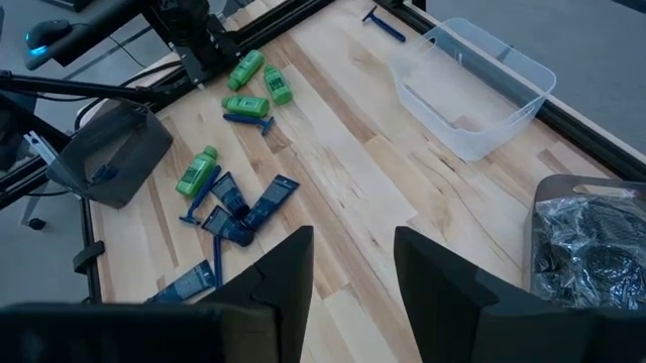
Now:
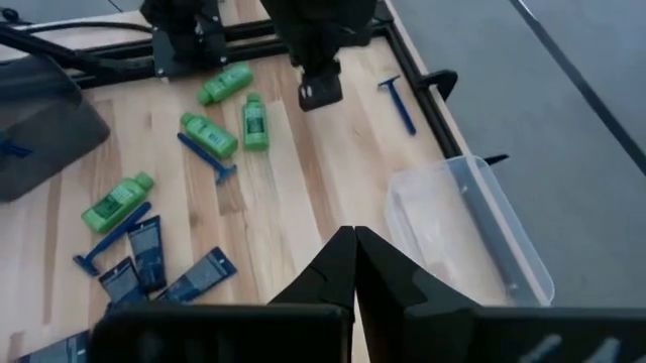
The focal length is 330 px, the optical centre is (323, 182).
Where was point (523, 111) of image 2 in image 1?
[531, 28]
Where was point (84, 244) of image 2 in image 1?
[183, 209]
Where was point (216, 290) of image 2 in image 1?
[289, 199]
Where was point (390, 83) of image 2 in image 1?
[371, 15]
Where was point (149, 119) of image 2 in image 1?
[199, 116]
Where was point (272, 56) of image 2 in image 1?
[273, 39]
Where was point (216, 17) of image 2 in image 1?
[223, 30]
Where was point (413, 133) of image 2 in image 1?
[403, 40]
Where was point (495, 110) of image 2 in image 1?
[502, 39]
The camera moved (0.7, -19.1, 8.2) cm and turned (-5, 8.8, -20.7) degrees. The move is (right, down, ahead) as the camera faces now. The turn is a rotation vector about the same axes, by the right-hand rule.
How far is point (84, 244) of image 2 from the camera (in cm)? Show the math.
Same point in image 1: (183, 209)
Lens distortion: small
Without the rotation = (183, 209) rotated by (5, -8.8, 20.7) degrees = (124, 117)
Shift in y = 117 - 244 = -127 px
Pixels from centre = 117 - 182 = -65 px
Depth = (focal length * move down - pixels from centre * move ahead) / shift = (330 * (-19.1) - (-65) * 8.2) / (-127) = (-6303 - (-533)) / (-127) = -5770 / (-127) = 45.4 cm
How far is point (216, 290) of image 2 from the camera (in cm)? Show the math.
Same point in image 1: (289, 199)
Lens distortion: small
Without the rotation = (289, 199) rotated by (5, -8.8, 20.7) degrees = (239, 148)
Shift in y = 148 - 290 = -142 px
Pixels from centre = 148 - 182 = -34 px
Depth = (focal length * move down - pixels from centre * move ahead) / shift = (330 * (-19.1) - (-34) * 8.2) / (-142) = (-6303 - (-278.8)) / (-142) = -6024.2 / (-142) = 42.4 cm
